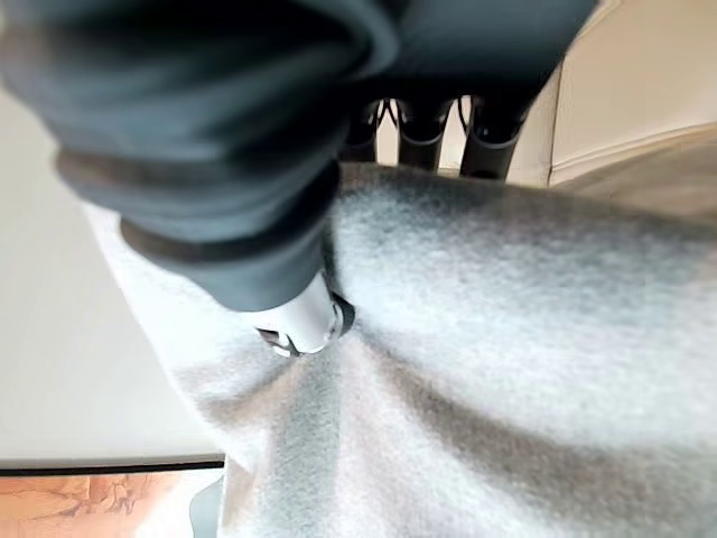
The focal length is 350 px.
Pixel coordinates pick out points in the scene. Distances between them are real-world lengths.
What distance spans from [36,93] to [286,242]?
0.040 metres

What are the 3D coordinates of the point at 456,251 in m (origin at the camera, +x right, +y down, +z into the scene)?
(0.030, -0.009, 0.093)

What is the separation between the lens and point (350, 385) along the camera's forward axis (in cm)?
12.0

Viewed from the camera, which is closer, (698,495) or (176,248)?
(176,248)

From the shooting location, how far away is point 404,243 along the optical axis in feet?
0.314

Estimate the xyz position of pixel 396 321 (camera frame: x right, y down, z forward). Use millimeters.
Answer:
(16, 11, 108)

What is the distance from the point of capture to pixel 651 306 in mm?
85

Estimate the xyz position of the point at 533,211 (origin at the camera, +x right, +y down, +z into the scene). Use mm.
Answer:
(48, -19, 89)

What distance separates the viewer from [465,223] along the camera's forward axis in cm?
9.2

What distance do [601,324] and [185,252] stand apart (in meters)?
0.098

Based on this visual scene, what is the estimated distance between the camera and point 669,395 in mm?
86

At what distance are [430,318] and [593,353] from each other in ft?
0.135

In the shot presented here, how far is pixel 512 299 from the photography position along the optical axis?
94mm

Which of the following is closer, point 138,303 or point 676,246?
point 676,246

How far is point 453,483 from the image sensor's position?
103mm

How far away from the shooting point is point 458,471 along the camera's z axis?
103 mm

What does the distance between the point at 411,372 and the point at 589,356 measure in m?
0.048

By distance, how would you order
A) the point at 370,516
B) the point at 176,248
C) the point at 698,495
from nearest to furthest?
the point at 176,248, the point at 698,495, the point at 370,516

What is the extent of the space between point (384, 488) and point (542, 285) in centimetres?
7.8

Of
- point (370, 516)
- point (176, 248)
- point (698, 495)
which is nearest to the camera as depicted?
point (176, 248)

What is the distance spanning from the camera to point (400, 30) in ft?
0.192
